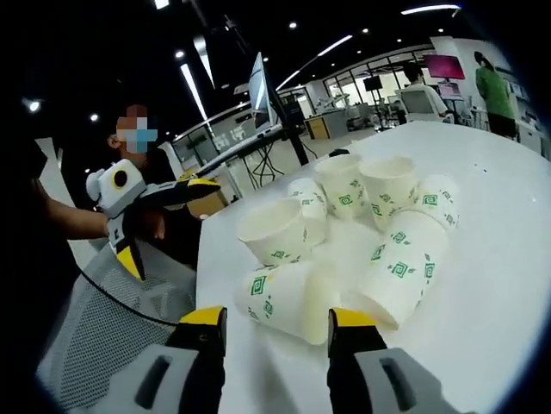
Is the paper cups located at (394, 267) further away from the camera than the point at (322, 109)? No
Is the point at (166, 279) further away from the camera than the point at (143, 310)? Yes
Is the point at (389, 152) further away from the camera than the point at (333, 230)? Yes
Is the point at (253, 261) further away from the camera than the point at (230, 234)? No
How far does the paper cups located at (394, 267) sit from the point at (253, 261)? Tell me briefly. 20.9 centimetres
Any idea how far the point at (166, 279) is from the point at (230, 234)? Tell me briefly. Straight line: 17.3 centimetres.
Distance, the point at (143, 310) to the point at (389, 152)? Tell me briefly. Best guess: 66.6 centimetres.
